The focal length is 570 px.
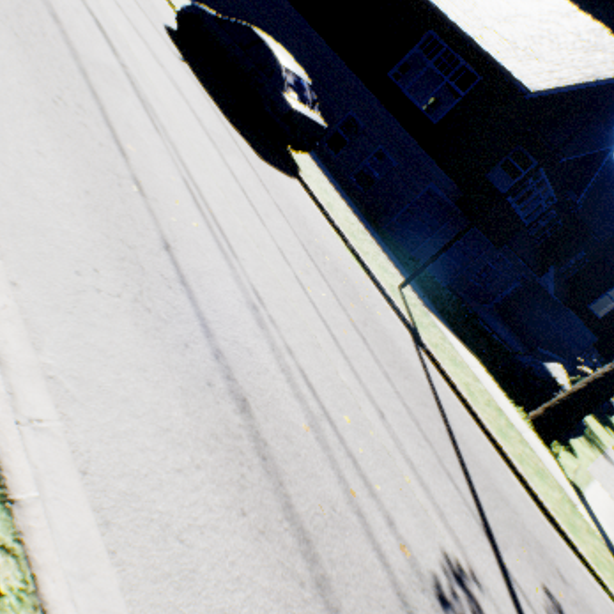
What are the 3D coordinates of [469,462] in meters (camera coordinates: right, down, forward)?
(2.46, 2.34, 8.49)

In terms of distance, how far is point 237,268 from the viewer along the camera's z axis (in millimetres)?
6979

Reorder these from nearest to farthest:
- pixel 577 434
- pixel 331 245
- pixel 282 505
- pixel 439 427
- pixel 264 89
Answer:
pixel 282 505 < pixel 439 427 < pixel 331 245 < pixel 264 89 < pixel 577 434

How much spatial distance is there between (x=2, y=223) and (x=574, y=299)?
3515 centimetres

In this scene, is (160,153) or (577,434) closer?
(160,153)

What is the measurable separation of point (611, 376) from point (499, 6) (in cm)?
1450

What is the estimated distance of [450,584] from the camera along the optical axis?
552cm

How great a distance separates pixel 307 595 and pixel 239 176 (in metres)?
7.31

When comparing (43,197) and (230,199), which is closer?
(43,197)

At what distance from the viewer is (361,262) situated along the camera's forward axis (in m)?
12.1

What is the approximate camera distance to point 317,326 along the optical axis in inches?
301

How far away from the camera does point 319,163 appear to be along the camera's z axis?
16532 mm

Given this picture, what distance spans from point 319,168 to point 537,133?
335 inches

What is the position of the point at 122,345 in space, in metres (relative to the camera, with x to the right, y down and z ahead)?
(-1.39, 0.29, 4.34)

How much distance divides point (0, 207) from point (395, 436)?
4.95 m

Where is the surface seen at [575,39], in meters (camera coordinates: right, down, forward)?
(9.71, -9.63, 19.93)

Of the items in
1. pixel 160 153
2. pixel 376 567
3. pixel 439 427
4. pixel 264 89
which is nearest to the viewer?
pixel 376 567

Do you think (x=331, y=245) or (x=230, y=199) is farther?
(x=331, y=245)

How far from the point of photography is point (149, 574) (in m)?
3.18

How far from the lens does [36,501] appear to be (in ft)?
9.34

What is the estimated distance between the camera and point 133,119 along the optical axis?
7.82m

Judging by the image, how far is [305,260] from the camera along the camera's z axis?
9251mm

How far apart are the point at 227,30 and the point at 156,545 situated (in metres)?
12.8
